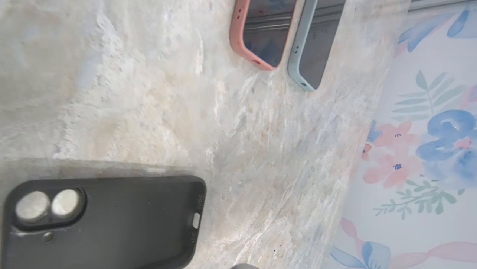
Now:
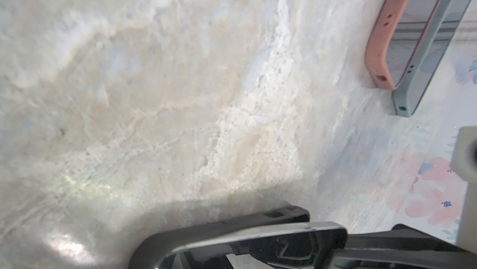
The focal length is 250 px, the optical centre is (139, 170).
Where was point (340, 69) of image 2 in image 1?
[200, 59]
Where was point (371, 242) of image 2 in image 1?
moved
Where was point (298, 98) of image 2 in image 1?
[154, 89]
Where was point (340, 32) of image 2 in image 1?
[188, 30]
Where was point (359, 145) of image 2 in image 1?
[260, 121]
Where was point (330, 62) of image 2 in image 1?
[185, 55]
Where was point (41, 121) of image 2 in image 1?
out of view
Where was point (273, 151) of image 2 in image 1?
[140, 135]
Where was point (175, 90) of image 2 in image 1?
[1, 96]
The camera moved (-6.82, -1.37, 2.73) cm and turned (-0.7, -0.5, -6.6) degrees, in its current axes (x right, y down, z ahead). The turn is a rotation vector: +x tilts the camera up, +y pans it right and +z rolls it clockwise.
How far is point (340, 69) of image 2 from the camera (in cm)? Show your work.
Same point in image 1: (200, 59)
Lens distortion: small, but non-square pixels can throw off triangulation
Depth by eye ≈ 15.2 cm
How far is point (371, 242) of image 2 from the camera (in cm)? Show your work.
Same point in image 1: it moved, so can't triangulate
Depth by eye ≈ 15.9 cm
